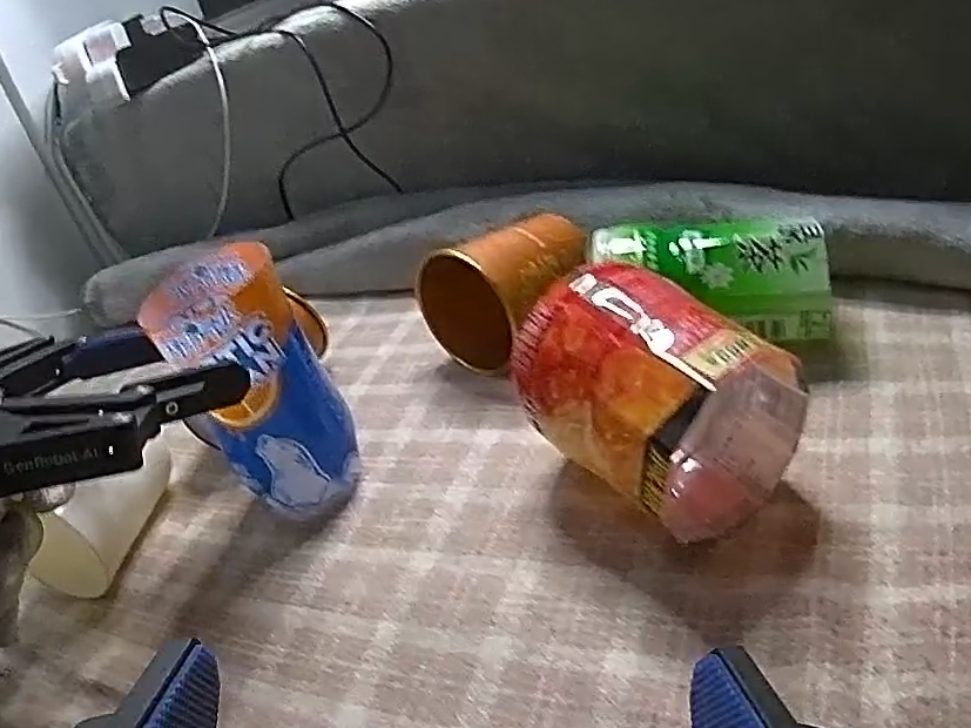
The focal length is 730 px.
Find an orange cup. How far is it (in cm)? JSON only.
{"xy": [532, 250], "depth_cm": 37.4}
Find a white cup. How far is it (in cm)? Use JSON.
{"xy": [101, 520], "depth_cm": 33.7}
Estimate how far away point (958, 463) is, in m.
0.249
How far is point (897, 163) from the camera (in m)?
0.342
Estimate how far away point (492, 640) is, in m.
0.269
